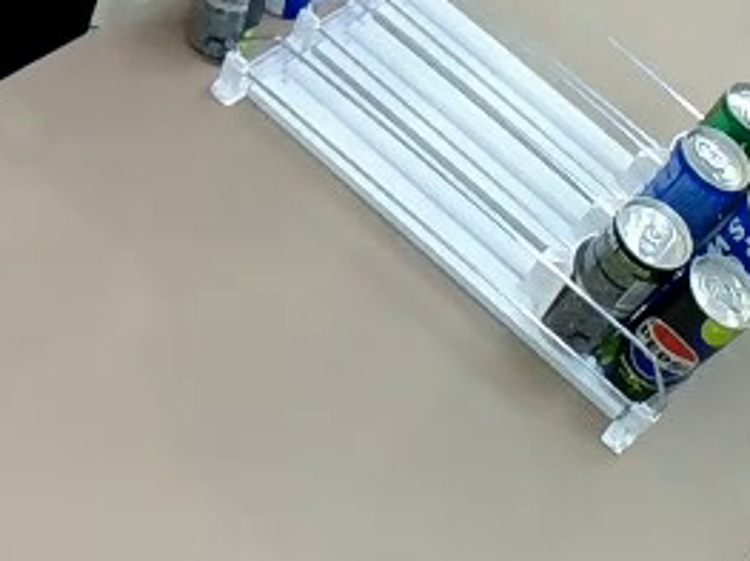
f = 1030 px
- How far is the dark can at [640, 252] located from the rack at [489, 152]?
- 20.0 centimetres
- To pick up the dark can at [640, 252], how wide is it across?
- 5.3 centimetres
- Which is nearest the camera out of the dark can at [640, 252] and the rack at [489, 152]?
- The dark can
